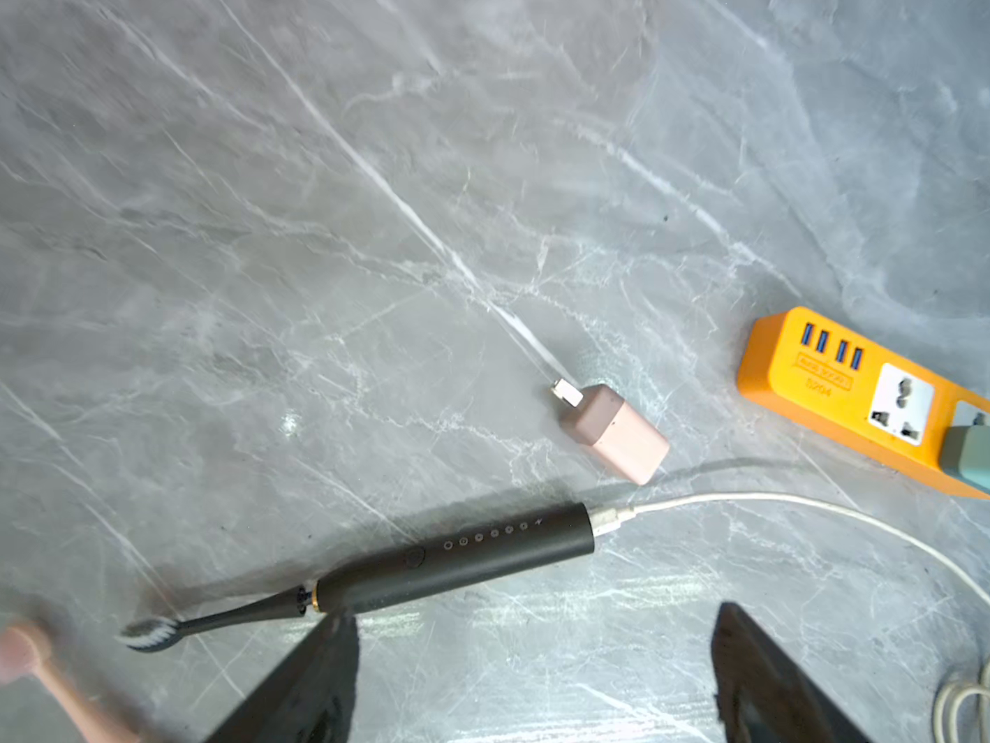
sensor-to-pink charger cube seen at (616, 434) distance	22.5 centimetres
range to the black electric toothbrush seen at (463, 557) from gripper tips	14.3 centimetres
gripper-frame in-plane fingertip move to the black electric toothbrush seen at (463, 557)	Left by 3.7 centimetres and down by 9.4 centimetres
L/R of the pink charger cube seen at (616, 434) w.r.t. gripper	Right
